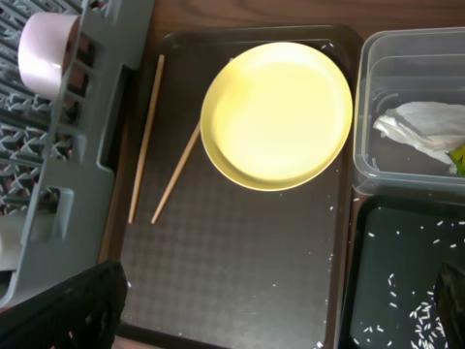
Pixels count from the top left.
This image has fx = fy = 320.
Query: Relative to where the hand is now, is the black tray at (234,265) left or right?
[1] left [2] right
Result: 1
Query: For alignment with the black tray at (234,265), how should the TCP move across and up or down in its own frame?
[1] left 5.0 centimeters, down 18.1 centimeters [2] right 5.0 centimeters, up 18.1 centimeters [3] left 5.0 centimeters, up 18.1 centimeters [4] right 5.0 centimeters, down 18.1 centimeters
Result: 1
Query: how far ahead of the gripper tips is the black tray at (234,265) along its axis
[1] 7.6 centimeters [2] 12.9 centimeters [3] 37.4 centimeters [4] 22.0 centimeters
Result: 4
